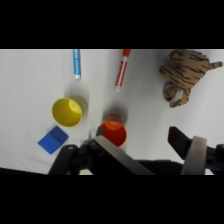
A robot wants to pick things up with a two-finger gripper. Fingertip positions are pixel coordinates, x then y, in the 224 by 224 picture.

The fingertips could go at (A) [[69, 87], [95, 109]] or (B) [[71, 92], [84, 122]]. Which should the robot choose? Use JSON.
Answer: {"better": "B", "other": "slips"}

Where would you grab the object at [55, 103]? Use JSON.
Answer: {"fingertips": [[59, 96], [81, 122]]}

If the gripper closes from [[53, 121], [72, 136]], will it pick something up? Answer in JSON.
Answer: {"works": false, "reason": "misses"}

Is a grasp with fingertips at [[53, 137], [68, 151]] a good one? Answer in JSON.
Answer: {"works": false, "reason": "finger_hits_object"}

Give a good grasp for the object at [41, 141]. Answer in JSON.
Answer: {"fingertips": [[46, 131], [62, 146]]}

